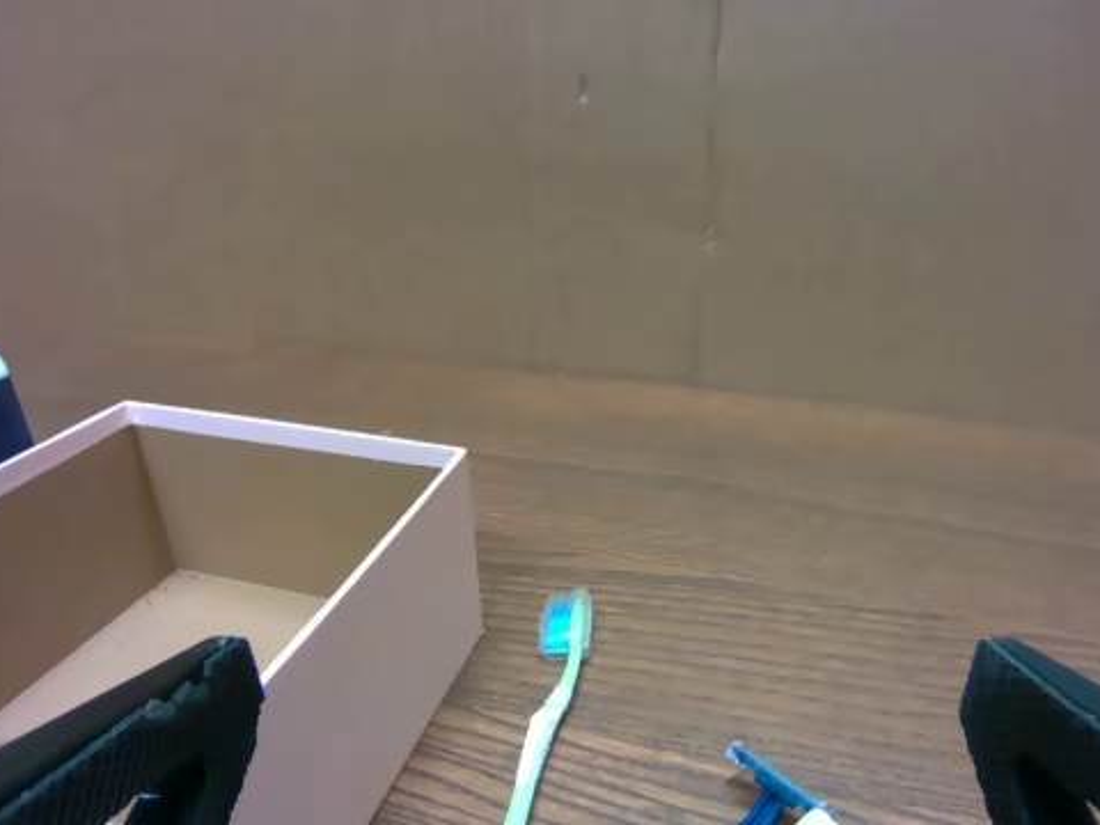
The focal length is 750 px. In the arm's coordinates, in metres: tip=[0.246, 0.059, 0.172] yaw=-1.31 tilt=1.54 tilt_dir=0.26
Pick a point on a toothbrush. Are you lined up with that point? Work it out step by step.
Toothbrush: pixel (564, 640)
Spot straight below the gripper: below the image
Gap right in the image: about -0.018 m
Gap up in the image: about 0.204 m
Image right, in the arm's axes = (cos(yaw), sin(yaw)) = (cos(-1.31), sin(-1.31)) = (0.258, -0.966)
Image up, in the arm's axes = (-sin(yaw), cos(yaw)) = (0.966, 0.258)
Move = gap right * image right + gap up * image up = -0.018 * (0.258, -0.966) + 0.204 * (0.966, 0.258) = (0.192, 0.070) m
Goal = tip + move = (0.246, 0.059) + (0.192, 0.070) = (0.438, 0.129) m
Distance to move = sqrt(0.192^2 + 0.070^2) = 0.204 m
Lined up (within 0.02 m)? 0.204 >= 0.02, so no
